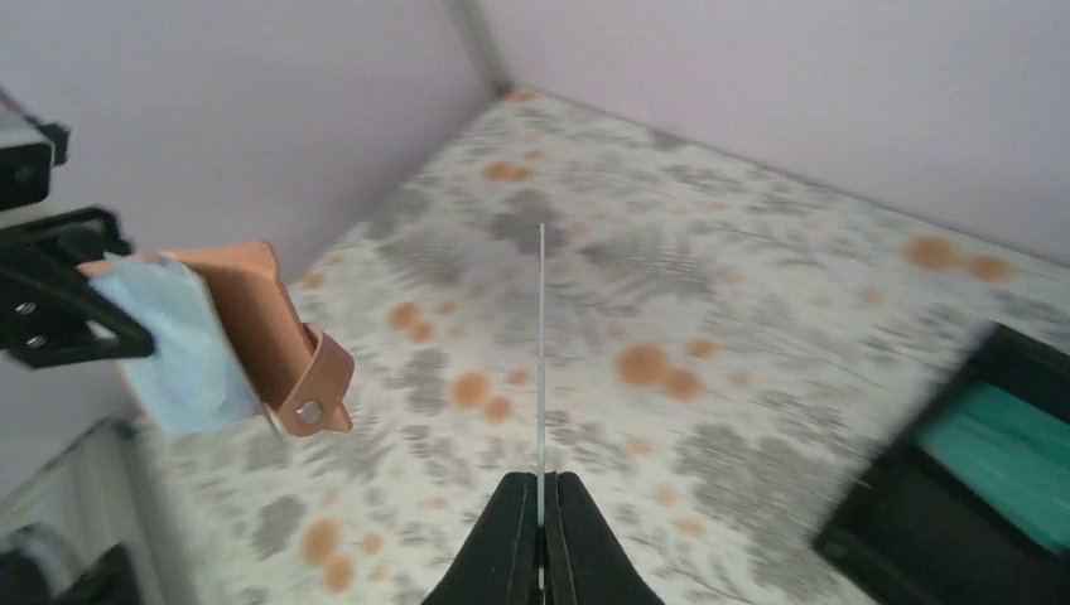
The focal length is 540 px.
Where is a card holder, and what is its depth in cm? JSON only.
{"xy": [295, 362], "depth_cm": 25.7}
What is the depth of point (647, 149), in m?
0.656
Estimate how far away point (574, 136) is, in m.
0.718
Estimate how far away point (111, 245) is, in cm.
32.3
